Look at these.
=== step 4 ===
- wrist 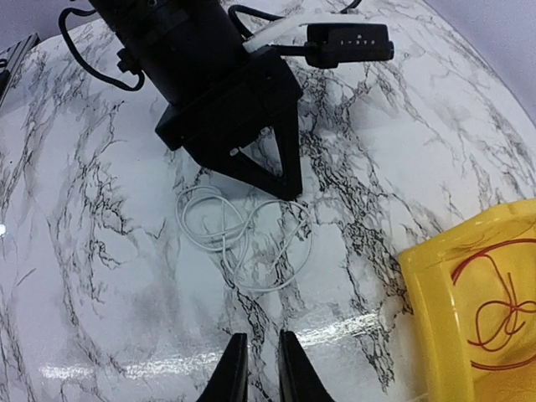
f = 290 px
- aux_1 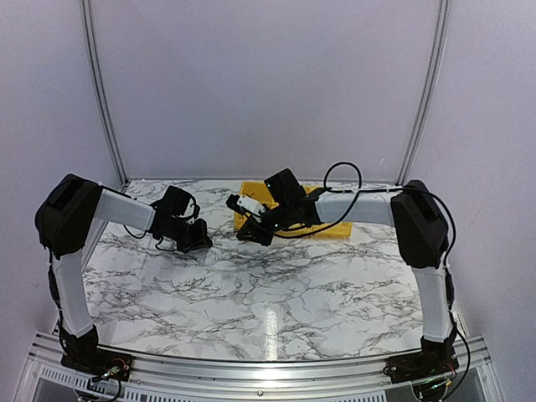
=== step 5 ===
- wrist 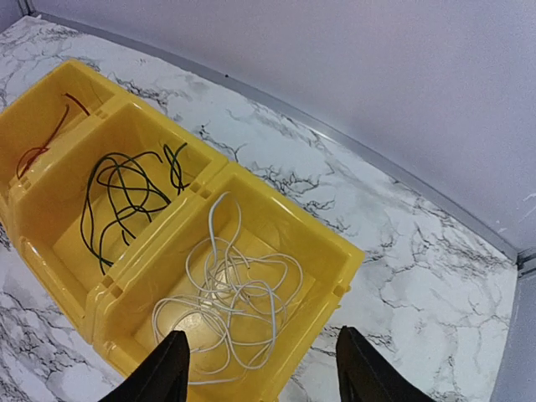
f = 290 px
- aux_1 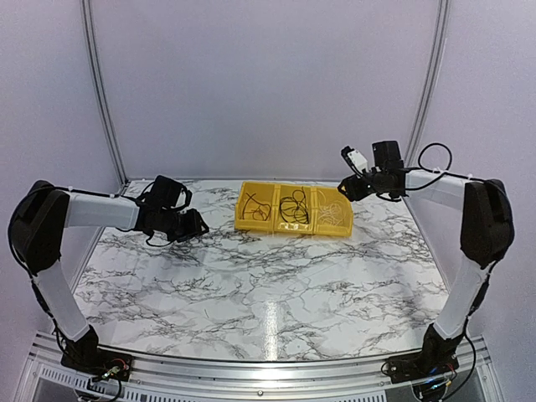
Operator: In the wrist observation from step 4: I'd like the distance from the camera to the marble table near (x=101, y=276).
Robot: 0.187 m.
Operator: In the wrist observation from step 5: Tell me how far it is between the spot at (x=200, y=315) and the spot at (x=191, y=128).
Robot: 0.204 m.
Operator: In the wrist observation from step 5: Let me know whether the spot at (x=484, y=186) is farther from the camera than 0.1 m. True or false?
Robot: True.
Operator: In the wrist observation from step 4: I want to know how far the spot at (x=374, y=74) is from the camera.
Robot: 0.272 m.
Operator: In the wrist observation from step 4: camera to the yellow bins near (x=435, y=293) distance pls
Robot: 0.139 m.
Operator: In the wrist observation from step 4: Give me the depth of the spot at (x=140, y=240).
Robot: 0.200 m.
